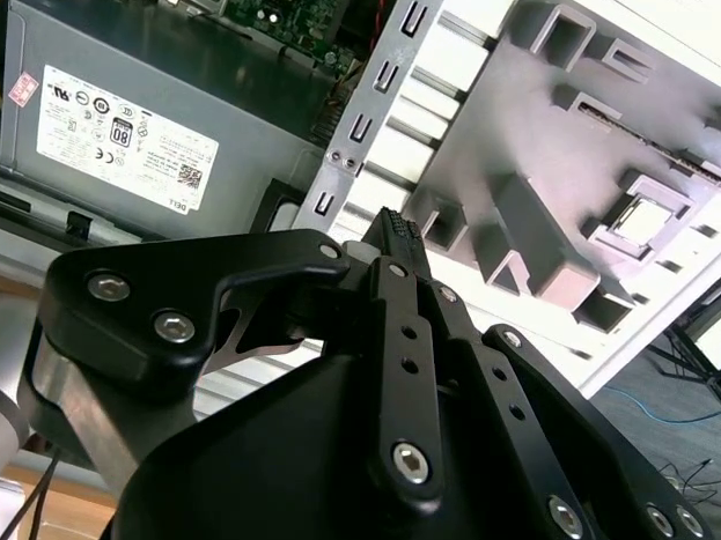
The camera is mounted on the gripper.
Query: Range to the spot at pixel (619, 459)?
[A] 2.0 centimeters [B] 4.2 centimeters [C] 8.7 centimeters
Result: C
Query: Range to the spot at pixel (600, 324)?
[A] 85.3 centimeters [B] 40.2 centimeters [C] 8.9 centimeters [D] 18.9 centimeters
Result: B
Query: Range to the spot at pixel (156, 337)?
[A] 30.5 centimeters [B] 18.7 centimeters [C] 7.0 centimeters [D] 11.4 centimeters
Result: C
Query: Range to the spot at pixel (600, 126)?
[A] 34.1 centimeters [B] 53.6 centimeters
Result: A
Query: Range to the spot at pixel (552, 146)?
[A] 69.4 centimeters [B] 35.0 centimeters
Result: B
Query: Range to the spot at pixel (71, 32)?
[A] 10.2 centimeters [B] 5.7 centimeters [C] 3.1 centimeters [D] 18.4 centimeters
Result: D
